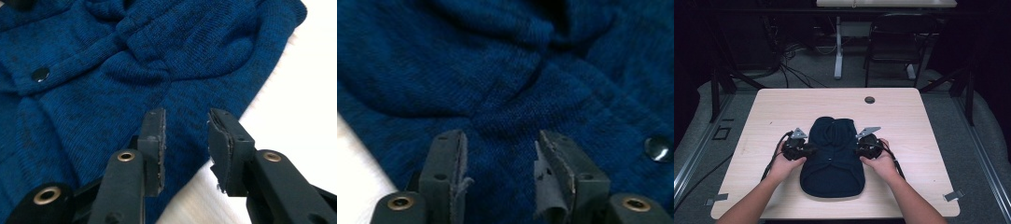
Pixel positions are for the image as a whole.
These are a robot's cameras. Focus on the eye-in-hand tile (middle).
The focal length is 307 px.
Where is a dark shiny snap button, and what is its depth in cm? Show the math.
Location: (660, 147)
Edge pixels: (645, 148), (673, 148)
Apparent size = 673 - 645 = 28 px
Actual size ≈ 1.2 cm
Depth = focal length * actual size / apparent size = 307 * 1.2 / 28 = 13.2 cm
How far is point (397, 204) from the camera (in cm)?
6.9
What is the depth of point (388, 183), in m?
0.131
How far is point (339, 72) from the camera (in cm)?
14.4
